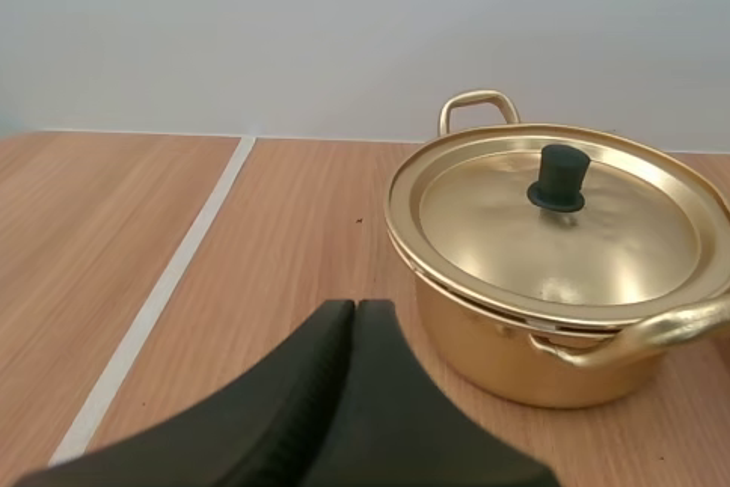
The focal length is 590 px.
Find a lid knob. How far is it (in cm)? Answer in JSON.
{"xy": [555, 192], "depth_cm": 27.5}
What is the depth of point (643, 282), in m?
0.242
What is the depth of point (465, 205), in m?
0.289
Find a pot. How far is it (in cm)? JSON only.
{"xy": [569, 252], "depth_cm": 25.3}
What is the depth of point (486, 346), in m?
0.252
